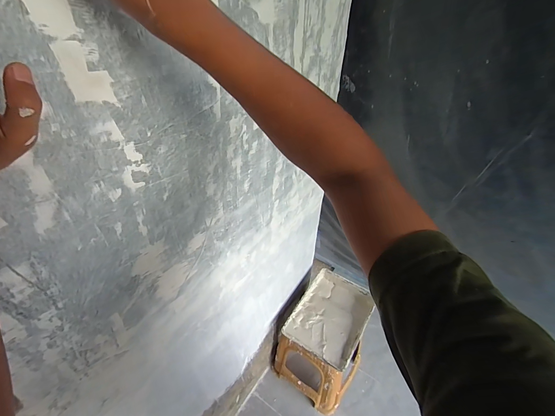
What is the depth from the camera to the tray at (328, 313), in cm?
119.3
